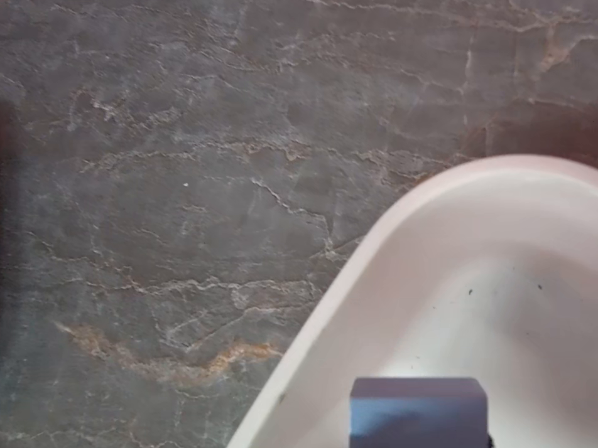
Q: How far from the camera would you say the blue block seen at (x=418, y=437) is? No need to be exact.
A: 8 centimeters.
Q: What depth would a depth sensor at the camera report for the white tray seen at (x=312, y=320)? No need to be exact.
A: 12 centimeters.
Q: Identify whichever of point (x=180, y=12) and point (x=183, y=152) lies farther from the camera.
A: Point (x=180, y=12).
Q: hey which is further back, point (x=386, y=222) or point (x=79, y=394)
A: Point (x=79, y=394).
Q: From the camera, how far is point (x=36, y=368)? No need to be exact.
A: 25 centimeters.
Q: Please report the distance between the lens and point (x=243, y=300). No need to be exact.
A: 21 centimeters.
